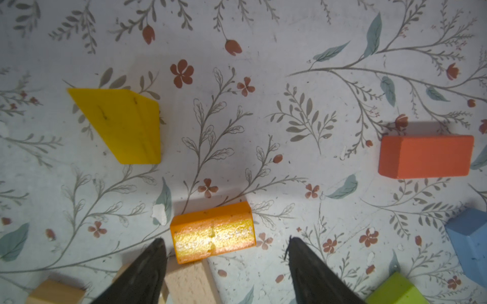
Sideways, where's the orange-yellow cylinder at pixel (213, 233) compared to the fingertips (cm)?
1.0 to the left
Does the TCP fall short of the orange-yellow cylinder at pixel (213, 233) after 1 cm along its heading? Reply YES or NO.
YES
